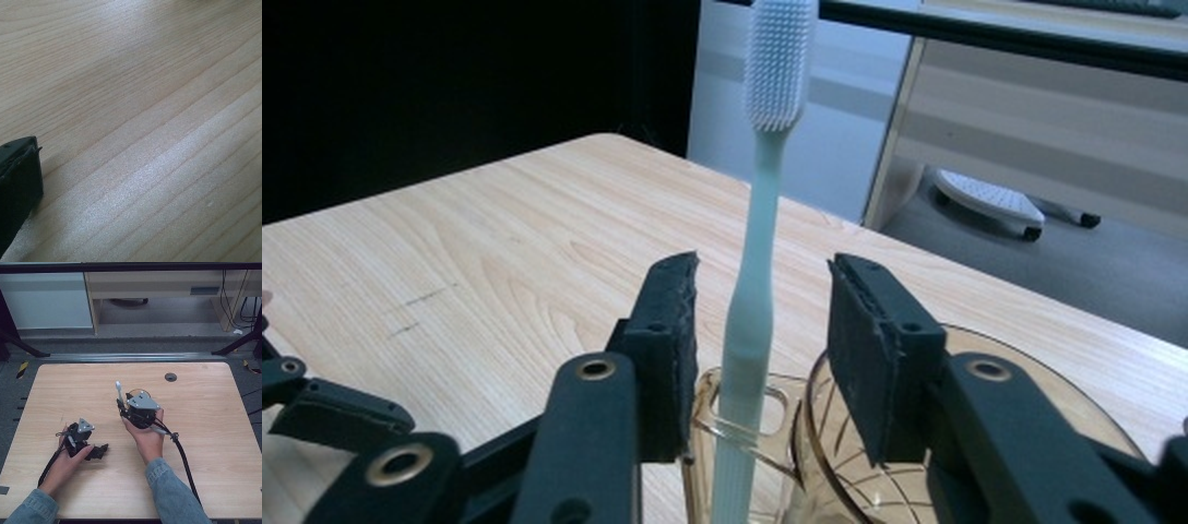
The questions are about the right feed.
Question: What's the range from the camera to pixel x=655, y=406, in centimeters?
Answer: Approx. 7.5 cm

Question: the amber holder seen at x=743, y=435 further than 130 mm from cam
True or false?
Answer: False

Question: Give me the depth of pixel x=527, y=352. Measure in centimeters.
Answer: Approx. 25.0 cm

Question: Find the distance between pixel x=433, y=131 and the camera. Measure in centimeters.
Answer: Approx. 123.0 cm

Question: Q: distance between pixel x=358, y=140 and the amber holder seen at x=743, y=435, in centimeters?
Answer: Approx. 135.3 cm

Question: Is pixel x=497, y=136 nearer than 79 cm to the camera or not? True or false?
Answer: False

